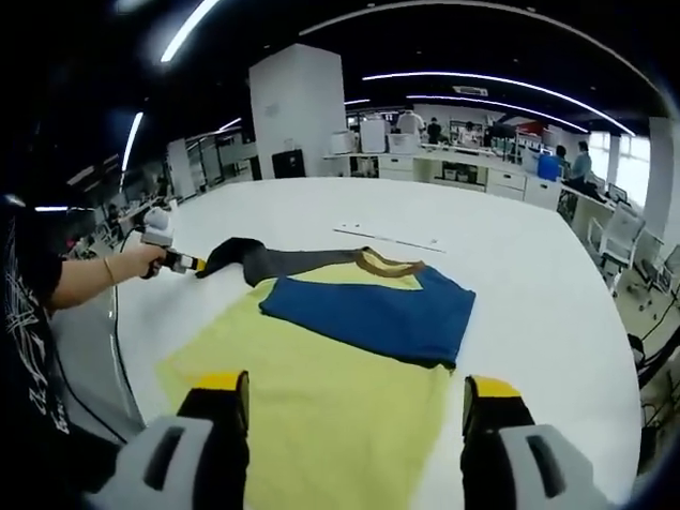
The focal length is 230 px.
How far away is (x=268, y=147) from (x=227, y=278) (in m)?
3.03

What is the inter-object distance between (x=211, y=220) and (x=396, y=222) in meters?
0.76

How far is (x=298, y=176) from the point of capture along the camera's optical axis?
2.67 m

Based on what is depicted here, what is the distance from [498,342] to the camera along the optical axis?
22.7 cm

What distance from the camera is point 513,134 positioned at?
11.894 ft

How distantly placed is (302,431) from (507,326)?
297 mm

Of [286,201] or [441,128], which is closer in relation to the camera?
[286,201]

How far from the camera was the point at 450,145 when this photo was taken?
4.37 metres

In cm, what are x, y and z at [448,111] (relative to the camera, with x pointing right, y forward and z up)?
(279.8, 466.3, 391.4)

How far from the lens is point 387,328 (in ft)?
0.91

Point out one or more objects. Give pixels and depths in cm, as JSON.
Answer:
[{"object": "garment", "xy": [341, 350], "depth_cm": 25.8}]

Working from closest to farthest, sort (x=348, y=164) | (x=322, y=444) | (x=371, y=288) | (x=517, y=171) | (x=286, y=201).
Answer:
1. (x=322, y=444)
2. (x=371, y=288)
3. (x=286, y=201)
4. (x=517, y=171)
5. (x=348, y=164)

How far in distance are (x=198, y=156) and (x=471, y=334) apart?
6.48 metres

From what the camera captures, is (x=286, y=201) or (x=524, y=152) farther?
(x=524, y=152)

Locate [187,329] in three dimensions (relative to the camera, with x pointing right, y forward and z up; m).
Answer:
(-0.265, 0.310, -0.121)

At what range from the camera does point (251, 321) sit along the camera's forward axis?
1.036 ft

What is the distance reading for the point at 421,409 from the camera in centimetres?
17.6

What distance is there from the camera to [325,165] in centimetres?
289.8
